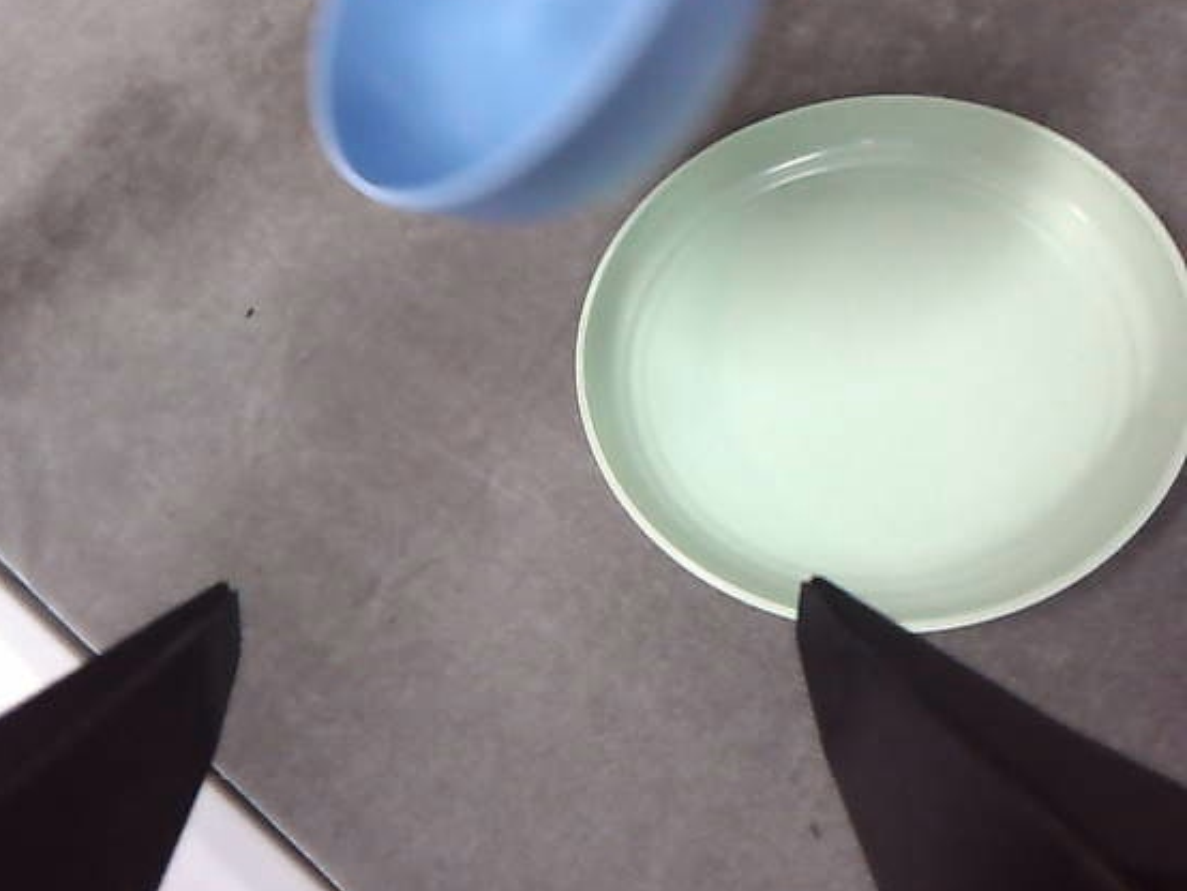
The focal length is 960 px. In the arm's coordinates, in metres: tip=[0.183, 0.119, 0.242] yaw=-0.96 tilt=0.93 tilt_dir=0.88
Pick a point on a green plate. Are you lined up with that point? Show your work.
Green plate: at (883, 330)
Spot straight below the gripper: (748, 801)
Offset right in the image ≈ 0.067 m
Offset up in the image ≈ 0.153 m
Image right, in the arm's axes = (cos(yaw), sin(yaw)) = (cos(-0.96), sin(-0.96)) = (0.574, -0.819)
Image up, in the arm's axes = (-sin(yaw), cos(yaw)) = (0.819, 0.574)
Move = offset right × image right + offset up × image up = 0.067 × (0.574, -0.819) + 0.153 × (0.819, 0.574) = (0.164, 0.033) m
Goal = tip + move = (0.183, 0.119) + (0.164, 0.033) = (0.347, 0.152) m
Distance to move = √(0.164² + 0.033²) = 0.167 m
Lined up (within 0.02 m)? 0.167 ≥ 0.02, so no
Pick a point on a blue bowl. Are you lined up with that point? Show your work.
Blue bowl: at (532, 31)
Spot straight below the gripper: (748, 801)
Offset right in the image ≈ -0.032 m
Offset up in the image ≈ 0.228 m
Image right, in the arm's axes = (cos(yaw), sin(yaw)) = (cos(-0.96), sin(-0.96)) = (0.574, -0.819)
Image up, in the arm's axes = (-sin(yaw), cos(yaw)) = (0.819, 0.574)
Move = offset right × image right + offset up × image up = -0.032 × (0.574, -0.819) + 0.228 × (0.819, 0.574) = (0.168, 0.157) m
Goal = tip + move = (0.183, 0.119) + (0.168, 0.157) = (0.351, 0.276) m
Distance to move = √(0.168² + 0.157²) = 0.230 m
Lined up (within 0.02 m)? 0.230 ≥ 0.02, so no
